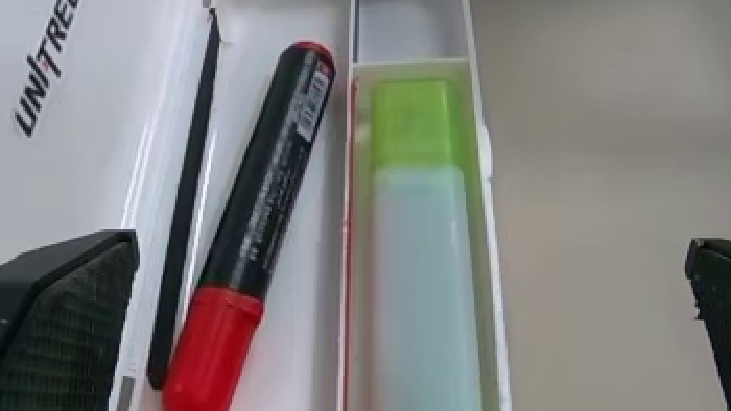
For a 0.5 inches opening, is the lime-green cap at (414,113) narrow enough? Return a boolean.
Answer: False
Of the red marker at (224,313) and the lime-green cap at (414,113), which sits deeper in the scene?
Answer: The lime-green cap
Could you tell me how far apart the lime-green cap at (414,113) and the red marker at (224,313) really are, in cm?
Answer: 7.9 centimeters
